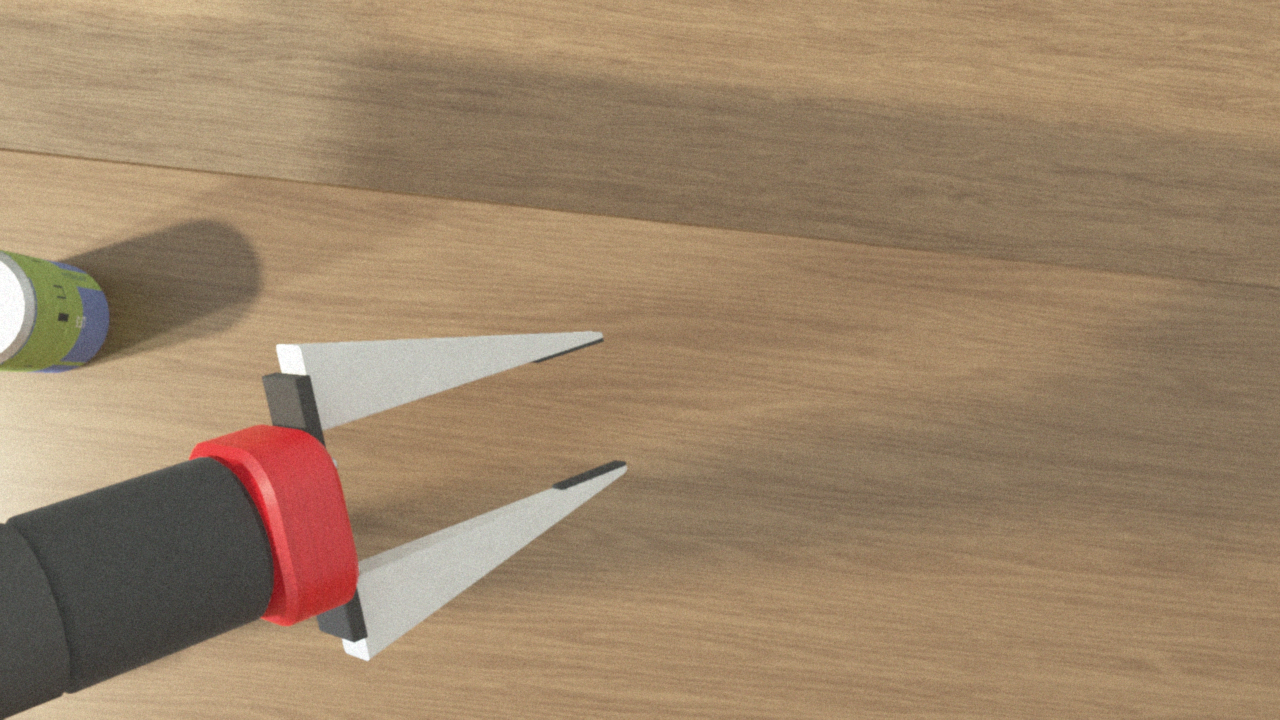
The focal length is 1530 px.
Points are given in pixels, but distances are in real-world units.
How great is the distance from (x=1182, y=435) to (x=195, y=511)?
66.2 centimetres

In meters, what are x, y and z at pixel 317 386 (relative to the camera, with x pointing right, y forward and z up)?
(-0.101, 0.482, -0.008)

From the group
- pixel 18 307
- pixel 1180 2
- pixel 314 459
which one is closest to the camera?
pixel 314 459

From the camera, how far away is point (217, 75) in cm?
164.6

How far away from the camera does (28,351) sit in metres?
0.82

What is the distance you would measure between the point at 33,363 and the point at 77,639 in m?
0.47

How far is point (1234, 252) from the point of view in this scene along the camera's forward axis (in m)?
1.64

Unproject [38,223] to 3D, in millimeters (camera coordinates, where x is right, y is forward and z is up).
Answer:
(-363, 926, 82)

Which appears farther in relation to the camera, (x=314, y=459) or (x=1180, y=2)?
(x=1180, y=2)

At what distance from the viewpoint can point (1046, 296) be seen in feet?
3.04

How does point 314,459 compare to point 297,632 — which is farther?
point 297,632

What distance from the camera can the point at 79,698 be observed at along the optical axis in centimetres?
92.1

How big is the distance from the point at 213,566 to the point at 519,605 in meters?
0.49

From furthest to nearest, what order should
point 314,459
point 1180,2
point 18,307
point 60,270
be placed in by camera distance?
point 1180,2, point 60,270, point 18,307, point 314,459

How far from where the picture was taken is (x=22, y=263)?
81.7 centimetres

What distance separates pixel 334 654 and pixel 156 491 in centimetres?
49.8

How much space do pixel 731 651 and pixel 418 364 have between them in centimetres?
46.7

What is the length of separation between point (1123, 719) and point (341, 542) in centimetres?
61.6

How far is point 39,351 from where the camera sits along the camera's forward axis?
83.6cm

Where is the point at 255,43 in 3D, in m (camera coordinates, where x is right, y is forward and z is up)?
(-0.413, 1.647, 0.340)

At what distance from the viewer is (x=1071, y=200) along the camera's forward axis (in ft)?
5.39

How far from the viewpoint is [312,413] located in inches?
18.79

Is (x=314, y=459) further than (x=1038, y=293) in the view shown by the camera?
No
